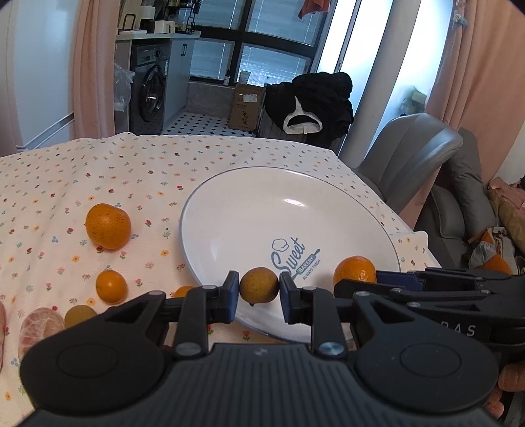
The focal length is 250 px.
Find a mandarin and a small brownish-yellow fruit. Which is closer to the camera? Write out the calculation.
Mandarin: pixel (354, 270), depth: about 17.7 cm
Small brownish-yellow fruit: pixel (258, 285), depth: about 13.1 cm
Compare the depths: 13.1 < 17.7
Closer to the camera: small brownish-yellow fruit
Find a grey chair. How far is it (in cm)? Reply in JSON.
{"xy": [407, 158], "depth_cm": 92.1}
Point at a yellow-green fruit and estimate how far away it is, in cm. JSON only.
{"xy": [79, 315], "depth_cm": 12.4}
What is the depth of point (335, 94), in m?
0.999
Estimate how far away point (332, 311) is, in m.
0.080
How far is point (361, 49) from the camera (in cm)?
118.3
